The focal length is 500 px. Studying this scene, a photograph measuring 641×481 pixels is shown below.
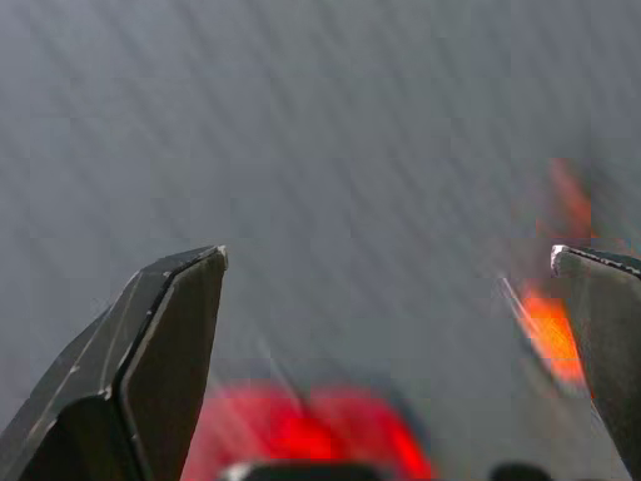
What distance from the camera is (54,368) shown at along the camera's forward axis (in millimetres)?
68

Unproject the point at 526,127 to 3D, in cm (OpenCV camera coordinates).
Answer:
(9.0, -5.0, 21.0)

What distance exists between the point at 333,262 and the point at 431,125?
0.07 m

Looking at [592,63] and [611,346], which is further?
[592,63]

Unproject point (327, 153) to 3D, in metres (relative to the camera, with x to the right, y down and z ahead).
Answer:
(0.003, -0.036, 0.203)

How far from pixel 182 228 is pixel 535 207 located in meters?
0.16

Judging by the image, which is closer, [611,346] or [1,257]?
[611,346]

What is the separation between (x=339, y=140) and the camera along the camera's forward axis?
0.20 meters

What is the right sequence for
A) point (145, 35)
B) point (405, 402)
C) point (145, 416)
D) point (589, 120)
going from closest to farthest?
1. point (145, 416)
2. point (145, 35)
3. point (589, 120)
4. point (405, 402)

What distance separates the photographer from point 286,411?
234 millimetres

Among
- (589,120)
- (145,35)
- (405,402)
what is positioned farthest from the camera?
(405,402)

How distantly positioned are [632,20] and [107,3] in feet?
0.69

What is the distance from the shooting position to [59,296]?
20.2cm

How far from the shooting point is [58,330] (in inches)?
8.11

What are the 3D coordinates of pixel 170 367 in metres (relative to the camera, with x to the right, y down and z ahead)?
(-0.023, 0.019, 0.078)

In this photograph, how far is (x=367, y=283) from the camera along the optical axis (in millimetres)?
224

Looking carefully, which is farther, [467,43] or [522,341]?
[522,341]

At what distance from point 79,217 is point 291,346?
10.2cm

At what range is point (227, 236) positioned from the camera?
0.21 metres

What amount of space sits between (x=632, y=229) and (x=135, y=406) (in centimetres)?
25.2

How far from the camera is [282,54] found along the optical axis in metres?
0.19

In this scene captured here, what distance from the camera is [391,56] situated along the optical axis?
193 mm
